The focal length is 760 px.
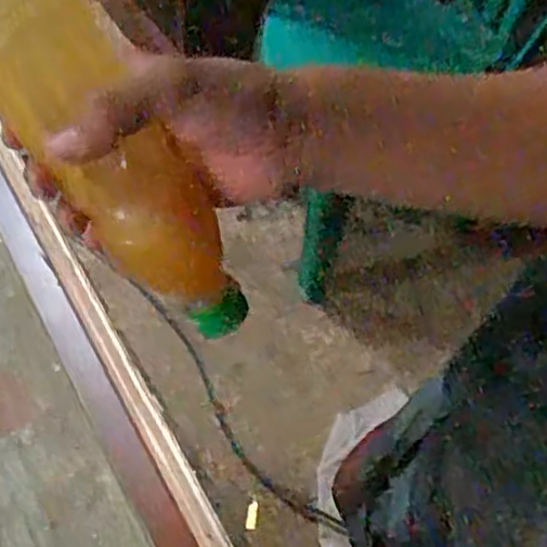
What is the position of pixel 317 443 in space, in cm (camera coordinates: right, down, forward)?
(8.5, 34.4, 154.7)

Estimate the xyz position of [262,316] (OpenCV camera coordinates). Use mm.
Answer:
(-26, 91, 1574)

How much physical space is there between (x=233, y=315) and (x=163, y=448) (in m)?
0.153

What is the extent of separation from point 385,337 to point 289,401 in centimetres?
24.0

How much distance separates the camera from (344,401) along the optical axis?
5.204 ft

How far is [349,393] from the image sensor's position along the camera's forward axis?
1.591 m

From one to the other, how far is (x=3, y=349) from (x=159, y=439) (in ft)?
0.607

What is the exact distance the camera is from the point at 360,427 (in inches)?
56.93

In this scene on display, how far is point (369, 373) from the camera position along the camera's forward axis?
160.6 centimetres

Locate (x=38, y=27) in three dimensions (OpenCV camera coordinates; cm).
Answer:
(-10.0, -10.4, 31.7)

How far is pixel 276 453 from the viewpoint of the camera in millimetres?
1536

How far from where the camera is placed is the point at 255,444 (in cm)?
152.2

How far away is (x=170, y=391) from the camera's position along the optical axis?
1.510m

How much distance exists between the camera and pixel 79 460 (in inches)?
21.58

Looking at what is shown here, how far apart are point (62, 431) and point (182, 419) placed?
37.40 inches

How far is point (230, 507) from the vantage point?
138.2 centimetres

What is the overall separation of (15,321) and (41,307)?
0.025 metres
